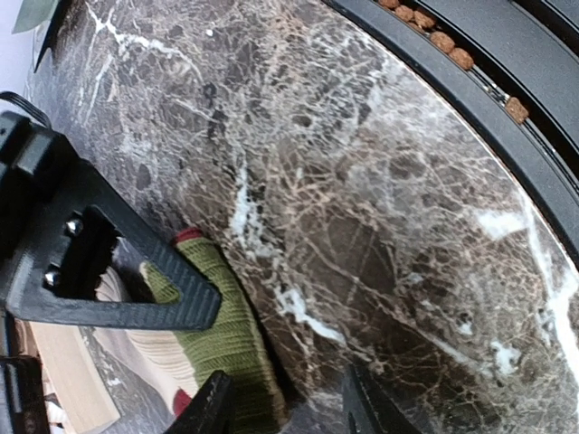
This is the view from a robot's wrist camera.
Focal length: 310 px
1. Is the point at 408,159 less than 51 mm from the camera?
no
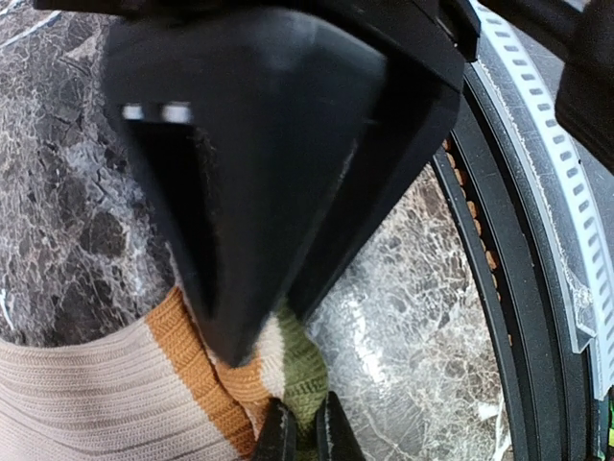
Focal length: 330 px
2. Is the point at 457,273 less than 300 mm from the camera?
yes
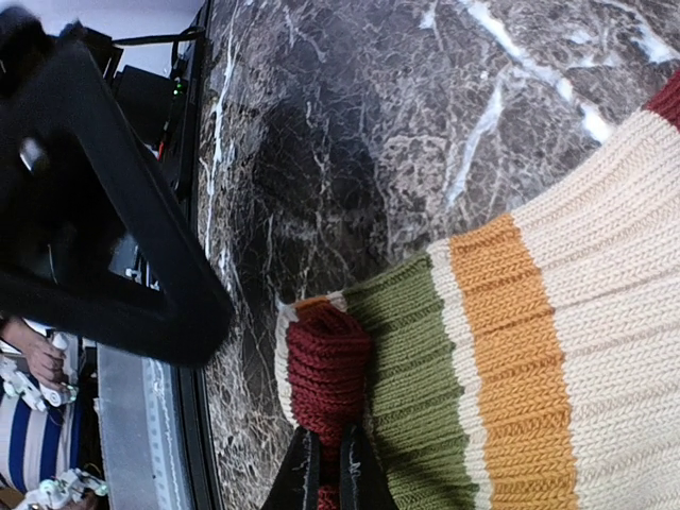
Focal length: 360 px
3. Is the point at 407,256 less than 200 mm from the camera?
yes
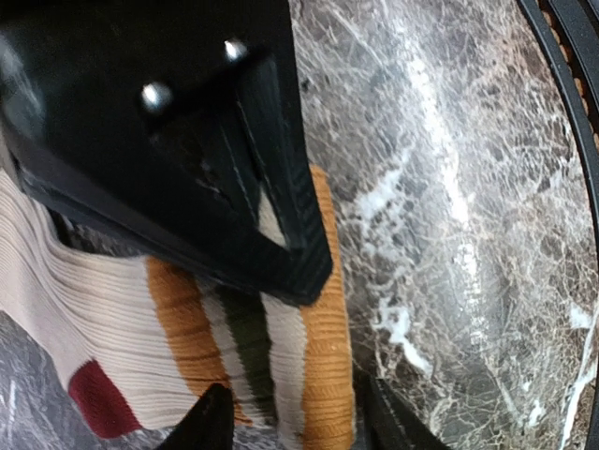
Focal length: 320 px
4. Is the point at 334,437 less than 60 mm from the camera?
no
